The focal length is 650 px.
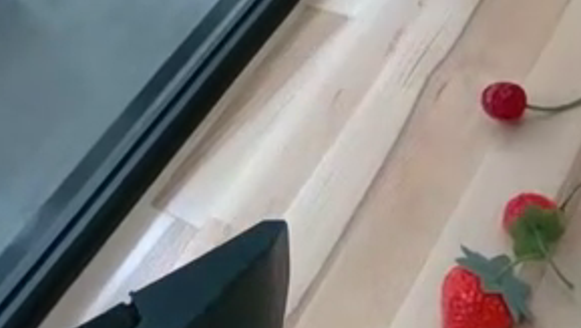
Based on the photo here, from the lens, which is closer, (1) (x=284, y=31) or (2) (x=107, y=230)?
(2) (x=107, y=230)

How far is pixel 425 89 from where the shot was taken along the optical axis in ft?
1.239

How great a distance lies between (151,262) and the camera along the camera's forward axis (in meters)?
0.388

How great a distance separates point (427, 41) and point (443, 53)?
0.052 ft

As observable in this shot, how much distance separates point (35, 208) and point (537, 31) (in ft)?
5.613

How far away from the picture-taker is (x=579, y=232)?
292 mm

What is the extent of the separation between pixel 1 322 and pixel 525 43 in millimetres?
334

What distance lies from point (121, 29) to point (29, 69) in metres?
0.329

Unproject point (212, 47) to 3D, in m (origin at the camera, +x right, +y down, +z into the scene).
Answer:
(-0.051, -0.079, 0.450)

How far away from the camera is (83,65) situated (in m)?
2.157

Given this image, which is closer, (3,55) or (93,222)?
(93,222)

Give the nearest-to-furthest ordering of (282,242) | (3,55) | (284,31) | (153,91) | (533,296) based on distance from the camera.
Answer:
(282,242)
(533,296)
(284,31)
(153,91)
(3,55)

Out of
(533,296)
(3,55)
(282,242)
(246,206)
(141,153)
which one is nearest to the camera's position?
(282,242)

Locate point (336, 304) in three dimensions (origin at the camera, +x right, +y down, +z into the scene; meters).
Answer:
(0.024, 0.069, 0.325)

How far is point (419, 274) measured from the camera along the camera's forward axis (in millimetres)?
315

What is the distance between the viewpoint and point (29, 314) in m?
0.394

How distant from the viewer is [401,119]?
37.2 centimetres

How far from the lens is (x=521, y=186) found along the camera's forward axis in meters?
0.317

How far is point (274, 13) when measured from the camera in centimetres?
46.0

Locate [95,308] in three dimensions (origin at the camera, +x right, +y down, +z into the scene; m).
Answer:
(-0.105, 0.079, 0.385)

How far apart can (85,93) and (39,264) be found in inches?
69.00

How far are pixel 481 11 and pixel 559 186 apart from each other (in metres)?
0.139

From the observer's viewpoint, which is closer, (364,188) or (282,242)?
(282,242)
